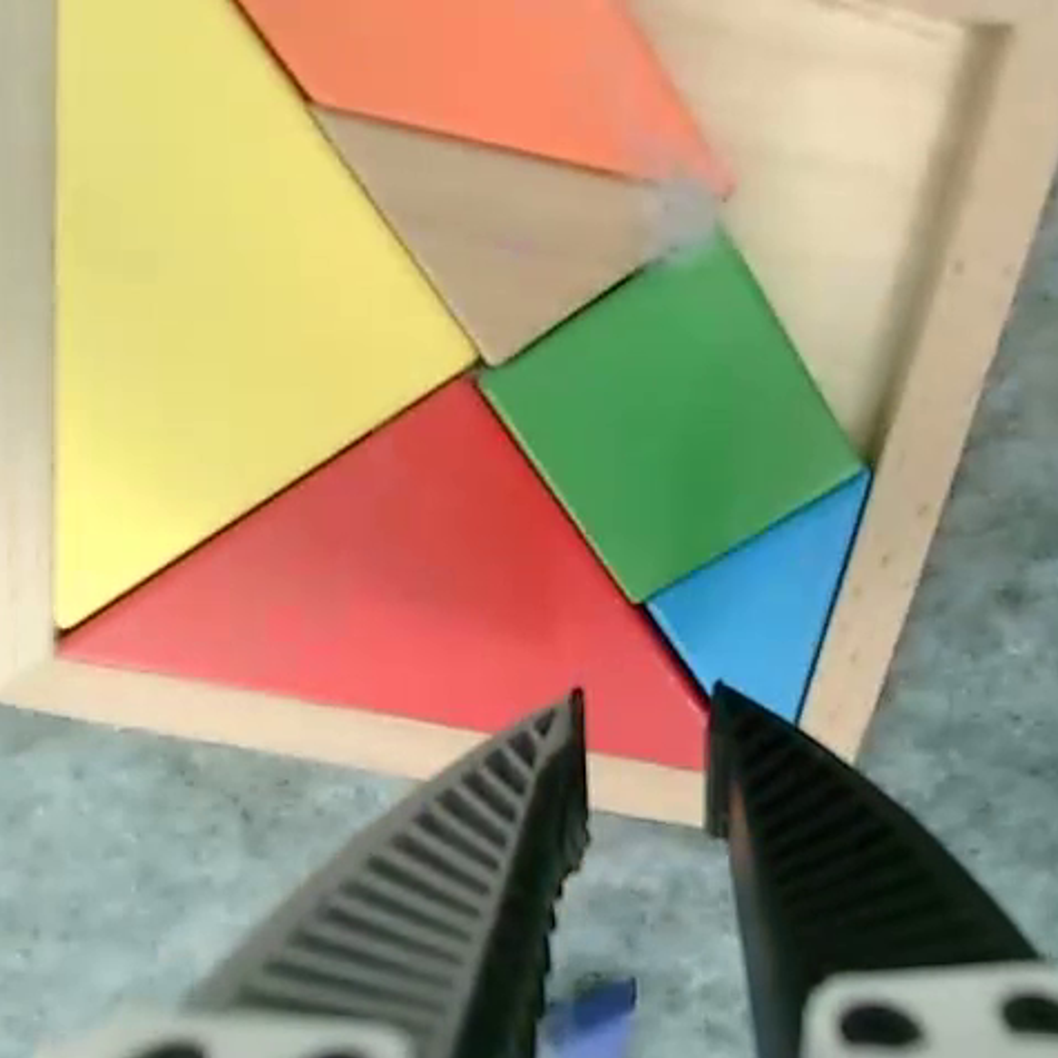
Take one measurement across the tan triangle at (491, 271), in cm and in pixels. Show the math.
Physical size ≈ 2.1 cm
Endpoints: (476, 345), (515, 155)
Apparent size = sqrt((515 - 476)^2 + (345 - 155)^2) = 194 px
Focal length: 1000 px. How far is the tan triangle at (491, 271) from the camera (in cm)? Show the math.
Depth = focal length * physical size / apparent size = 1000 * 2.1 / 194 = 10.8 cm
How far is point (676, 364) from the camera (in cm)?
12.1
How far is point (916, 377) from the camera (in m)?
0.121
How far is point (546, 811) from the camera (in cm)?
10.3
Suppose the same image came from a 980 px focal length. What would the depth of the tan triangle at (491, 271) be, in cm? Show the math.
Depth = focal length * physical size / apparent size = 980 * 2.1 / 194 = 10.6 cm
